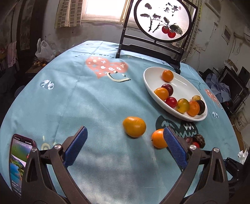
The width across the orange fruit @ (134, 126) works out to 4.0 centimeters.
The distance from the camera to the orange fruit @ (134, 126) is 15.4 centimeters.
